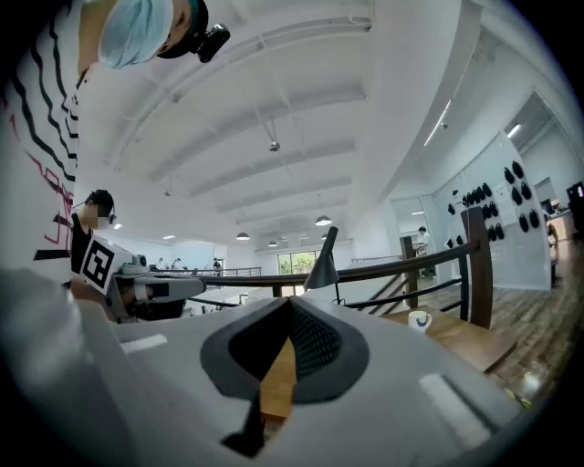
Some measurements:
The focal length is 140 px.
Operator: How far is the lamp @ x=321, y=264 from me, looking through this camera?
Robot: Roughly 0.58 metres.
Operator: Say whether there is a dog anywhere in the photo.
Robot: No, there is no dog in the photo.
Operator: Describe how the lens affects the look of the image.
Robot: The image has strong wide-angle, fisheye-style distortion with dark, rounded corners.
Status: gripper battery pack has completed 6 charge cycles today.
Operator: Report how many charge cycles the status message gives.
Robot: 6 charge cycles
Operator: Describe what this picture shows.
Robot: A wide-angle view from a gripper shows a bright white indoor space with wooden furniture, a desk lamp, a white mug, a person in a face mask at the top left, and dark items hung on a wall at the right.
